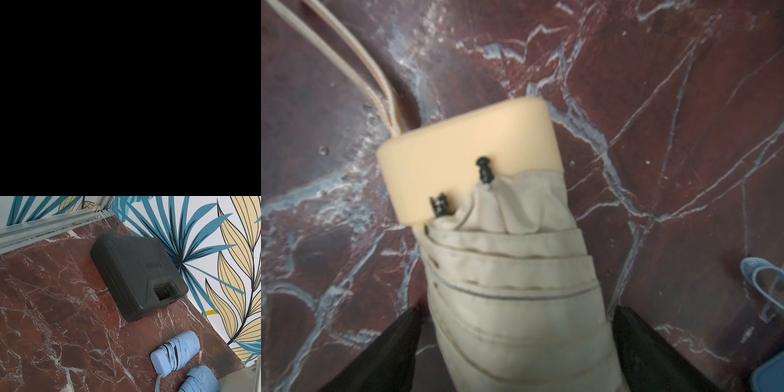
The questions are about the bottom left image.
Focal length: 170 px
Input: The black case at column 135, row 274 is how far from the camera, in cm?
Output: Around 38.7 cm.
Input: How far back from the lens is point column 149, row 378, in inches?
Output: 13.7 in, roughly.
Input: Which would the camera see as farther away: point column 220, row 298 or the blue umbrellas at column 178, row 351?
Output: Point column 220, row 298 is further away.
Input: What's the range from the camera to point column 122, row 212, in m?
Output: I'd say 0.620 m.
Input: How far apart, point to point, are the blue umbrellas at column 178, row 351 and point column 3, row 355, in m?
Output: Roughly 0.319 m in a straight line.
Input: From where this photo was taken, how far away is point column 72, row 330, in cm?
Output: It's roughly 31.2 cm from the lens.
